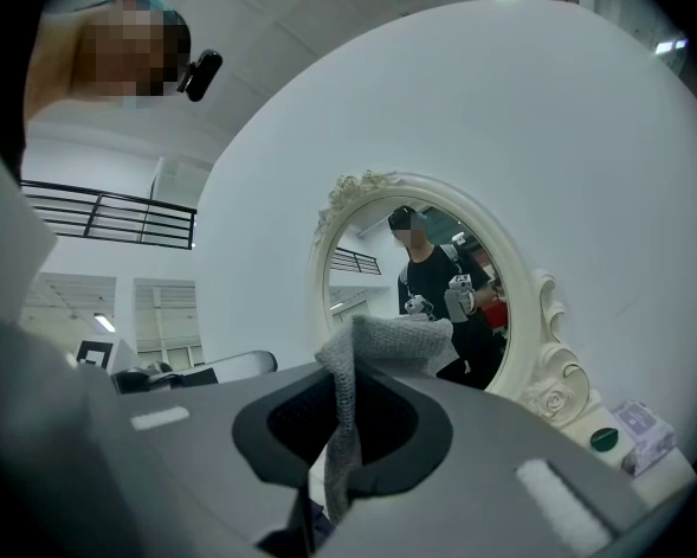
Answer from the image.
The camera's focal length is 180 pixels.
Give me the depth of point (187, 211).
about 222.3 centimetres
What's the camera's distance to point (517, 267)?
about 25.0 centimetres
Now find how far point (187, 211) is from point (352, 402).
about 356.1 centimetres
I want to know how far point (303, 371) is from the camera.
about 8.7 centimetres
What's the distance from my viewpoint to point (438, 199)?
about 33.7 centimetres
